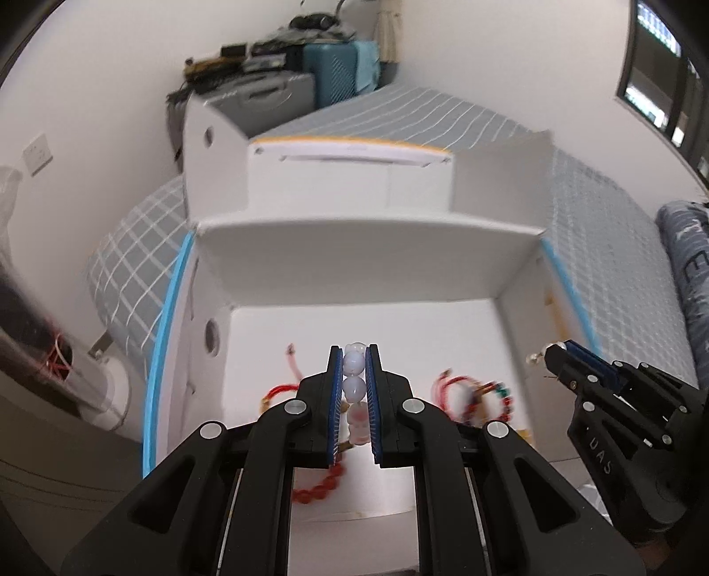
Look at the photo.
Pixel <481, 298> is how far from the camera? Measure in mm. Just the number. 321
Pixel <293, 370> is how far from the camera? Measure in mm. Just the number. 251
Pixel <302, 132> is how far from the camera? Measure in mm. Just the number. 622
Pixel <445, 147> is how far from the camera? Measure in mm. Just the number. 663
Pixel <550, 395> is how far from the camera? Measure in mm. Just the number. 213
